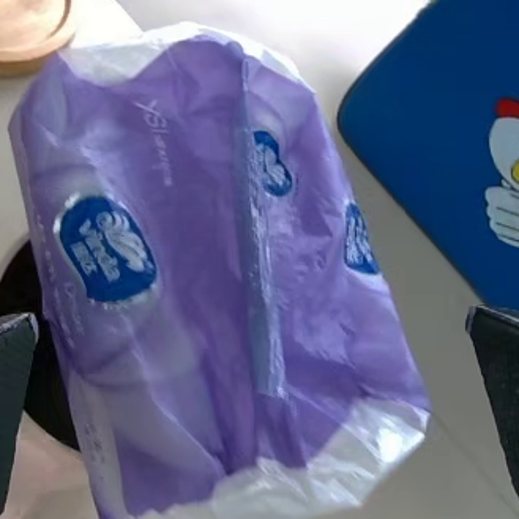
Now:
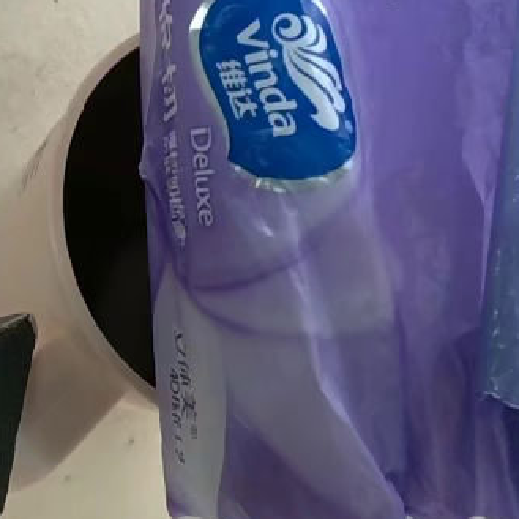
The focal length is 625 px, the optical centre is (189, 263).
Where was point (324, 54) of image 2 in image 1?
[128, 230]
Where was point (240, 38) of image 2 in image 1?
[81, 231]
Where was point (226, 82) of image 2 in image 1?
[78, 256]
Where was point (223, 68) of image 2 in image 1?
[75, 248]
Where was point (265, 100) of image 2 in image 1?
[100, 261]
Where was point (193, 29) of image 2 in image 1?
[55, 231]
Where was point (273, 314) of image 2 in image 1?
[130, 374]
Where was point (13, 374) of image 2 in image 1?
on the gripper
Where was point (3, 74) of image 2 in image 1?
out of view
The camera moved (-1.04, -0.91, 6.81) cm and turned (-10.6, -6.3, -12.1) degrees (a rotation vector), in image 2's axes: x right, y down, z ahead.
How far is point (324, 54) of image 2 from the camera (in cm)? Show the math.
Same point in image 1: (128, 230)
Lens distortion: small
With the camera's turn undone = (128, 230) rotated by (10.6, 6.3, 12.1) degrees = (217, 107)
Parallax in x = 217 - 324 = -107 px
Pixels from centre = 217 - 189 = 28 px
Depth = (focal length · move right - pixels from centre · move ahead) / parallax = (625 · (-1.04) - 28 · 6.81) / (-107) = (-650 - 190.68) / (-107) = -840.68 / (-107) = 7.9 cm
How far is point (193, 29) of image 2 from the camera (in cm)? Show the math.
Same point in image 1: (55, 231)
Lens distortion: small
With the camera's turn undone = (55, 231) rotated by (10.6, 6.3, 12.1) degrees = (144, 94)
Parallax in y = 94 - 29 = 65 px
Pixels from centre = 94 - 263 = -169 px
Depth = (focal length · move down - pixels from centre · move ahead) / parallax = (625 · (-0.91) - (-169) · 6.81) / 65 = (-568.75 - (-1150.89)) / 65 = 582.14 / 65 = 9.0 cm
